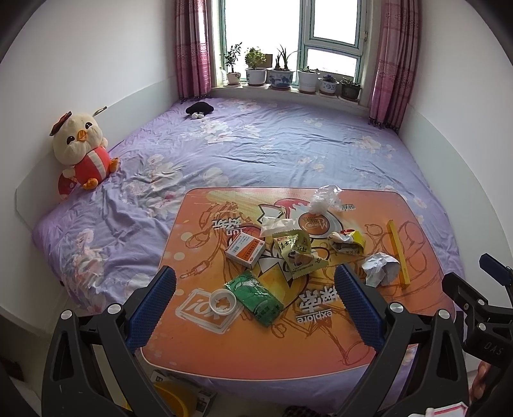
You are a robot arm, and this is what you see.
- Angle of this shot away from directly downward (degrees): 46
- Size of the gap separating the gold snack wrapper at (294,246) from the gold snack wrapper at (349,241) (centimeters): 4
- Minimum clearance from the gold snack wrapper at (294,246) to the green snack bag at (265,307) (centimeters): 4
